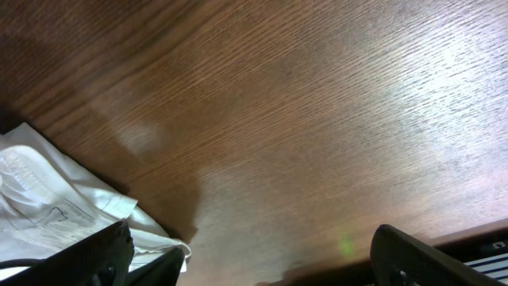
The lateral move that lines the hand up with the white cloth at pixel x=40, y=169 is 7.2 inches to the left.
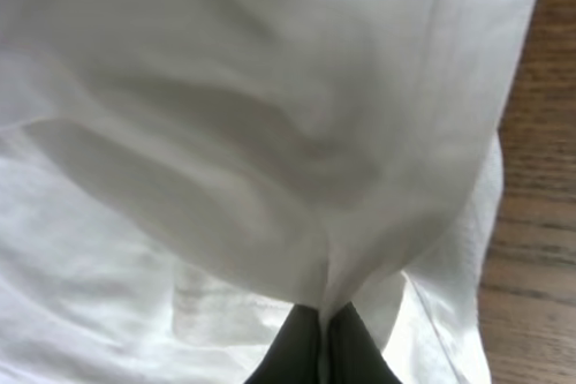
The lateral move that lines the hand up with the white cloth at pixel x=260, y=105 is 0.8 inches to the left.
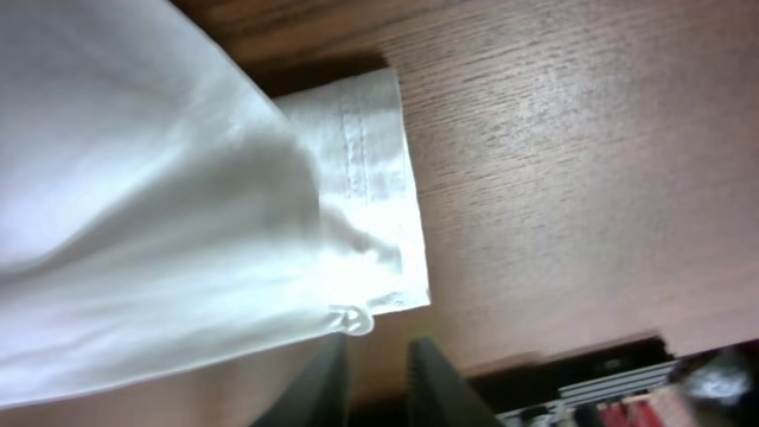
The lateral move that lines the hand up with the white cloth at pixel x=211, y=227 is 2.9 inches to the left.
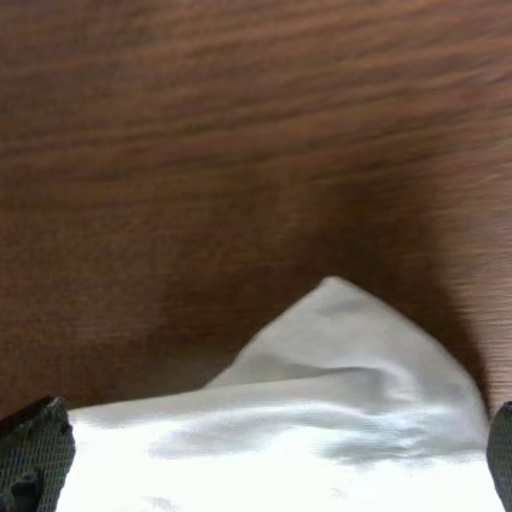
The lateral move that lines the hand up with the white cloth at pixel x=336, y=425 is 0.5 inches to the right.
